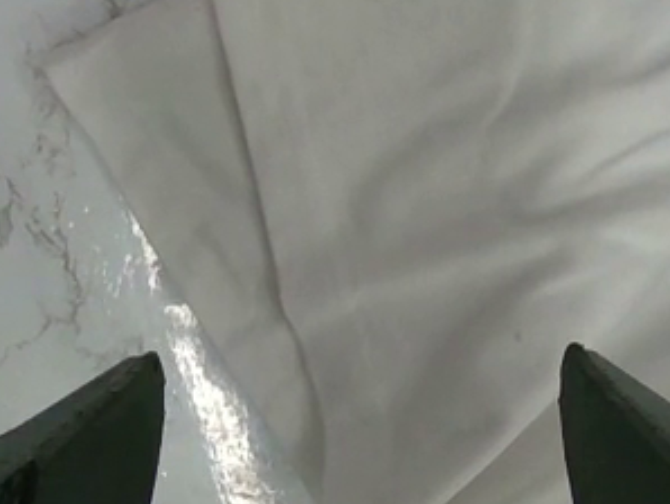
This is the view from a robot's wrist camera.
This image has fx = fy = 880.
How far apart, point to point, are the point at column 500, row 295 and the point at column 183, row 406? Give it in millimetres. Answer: 104
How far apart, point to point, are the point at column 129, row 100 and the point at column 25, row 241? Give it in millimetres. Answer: 52
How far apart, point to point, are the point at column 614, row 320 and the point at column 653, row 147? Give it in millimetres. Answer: 58
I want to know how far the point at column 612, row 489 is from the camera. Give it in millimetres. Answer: 117
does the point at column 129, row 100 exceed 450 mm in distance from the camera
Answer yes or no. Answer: No
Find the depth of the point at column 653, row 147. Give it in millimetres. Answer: 275
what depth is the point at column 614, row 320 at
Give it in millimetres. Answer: 261
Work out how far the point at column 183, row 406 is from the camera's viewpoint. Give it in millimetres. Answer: 276
